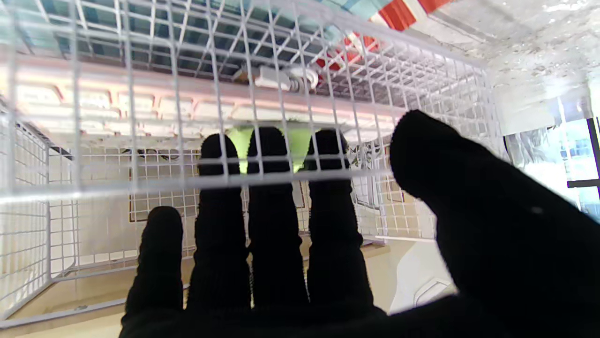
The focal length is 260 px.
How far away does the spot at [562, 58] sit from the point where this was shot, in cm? About 22.3 cm.
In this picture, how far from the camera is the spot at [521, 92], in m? About 0.303 m.
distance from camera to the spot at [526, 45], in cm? About 19.4 cm.
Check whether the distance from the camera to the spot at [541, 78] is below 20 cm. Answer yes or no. No.
